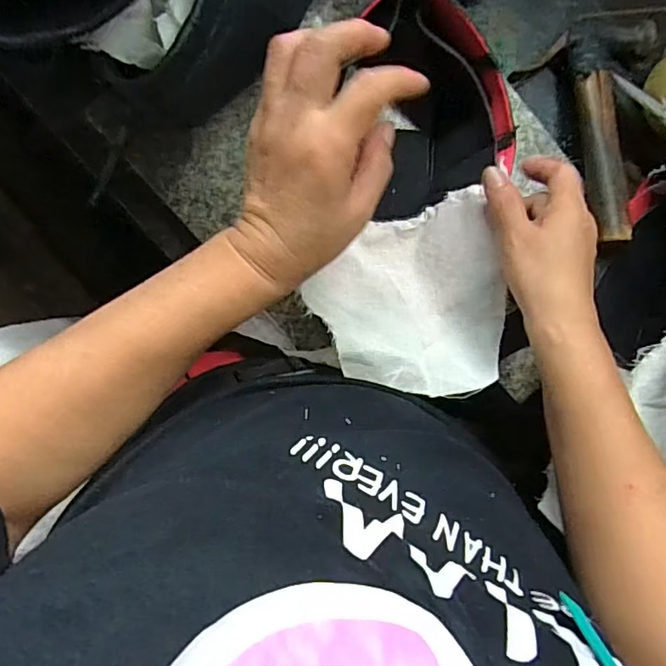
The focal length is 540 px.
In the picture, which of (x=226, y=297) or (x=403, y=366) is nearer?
(x=226, y=297)

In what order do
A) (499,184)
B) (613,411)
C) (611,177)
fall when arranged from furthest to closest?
(611,177) > (499,184) > (613,411)

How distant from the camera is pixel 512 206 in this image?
0.36 meters

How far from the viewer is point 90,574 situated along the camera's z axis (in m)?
0.15

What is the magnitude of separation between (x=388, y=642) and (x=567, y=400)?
202 mm

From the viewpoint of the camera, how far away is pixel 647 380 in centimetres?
35.7

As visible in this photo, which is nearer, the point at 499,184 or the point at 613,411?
the point at 613,411

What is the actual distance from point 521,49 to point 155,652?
506 millimetres

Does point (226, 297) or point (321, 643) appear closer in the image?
point (321, 643)

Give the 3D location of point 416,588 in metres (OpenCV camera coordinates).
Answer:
(0.031, 0.095, 0.195)

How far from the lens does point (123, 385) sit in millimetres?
281

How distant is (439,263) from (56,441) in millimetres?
285

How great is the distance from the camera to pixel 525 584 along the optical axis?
0.26 meters

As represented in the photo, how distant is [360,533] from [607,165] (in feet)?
1.22

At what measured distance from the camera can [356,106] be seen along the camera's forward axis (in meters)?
0.28

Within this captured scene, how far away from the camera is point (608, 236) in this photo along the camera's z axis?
429mm

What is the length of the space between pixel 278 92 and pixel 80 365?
6.80 inches

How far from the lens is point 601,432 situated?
0.31 meters

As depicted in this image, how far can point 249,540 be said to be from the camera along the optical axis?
172mm

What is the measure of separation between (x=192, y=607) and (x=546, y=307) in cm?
26.9

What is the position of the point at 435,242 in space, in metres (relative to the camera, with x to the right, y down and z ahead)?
(0.078, -0.069, 0.414)

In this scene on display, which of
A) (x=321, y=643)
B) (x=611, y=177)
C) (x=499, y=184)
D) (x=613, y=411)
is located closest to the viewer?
(x=321, y=643)

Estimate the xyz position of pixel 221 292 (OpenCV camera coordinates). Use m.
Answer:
(-0.060, -0.022, 0.294)
